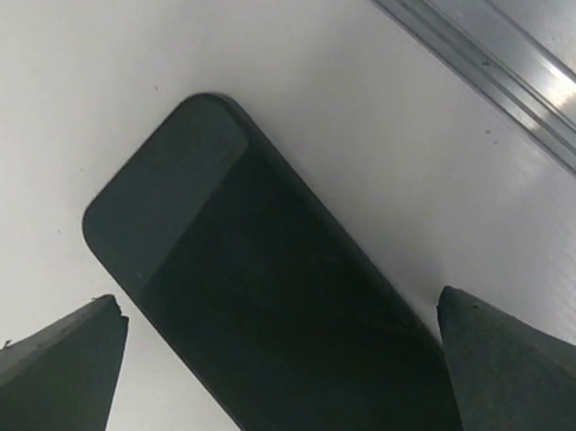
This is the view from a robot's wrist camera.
[INFO] the phone at (x=271, y=327) range from camera: 166 mm
[INFO] point (x=213, y=175) depth (from camera): 158 mm
[INFO] Euclidean distance the phone at (x=271, y=327) to point (x=213, y=175): 50 mm
[INFO] lens-to-point (x=426, y=111) distance: 142 mm
[INFO] farthest of point (x=392, y=266) and point (x=156, y=417): point (x=156, y=417)
[INFO] the aluminium rail at (x=508, y=50) range from camera: 139 mm
[INFO] distance the aluminium rail at (x=508, y=50) to point (x=392, y=397): 101 mm
[INFO] depth reading for point (x=392, y=397): 158 mm
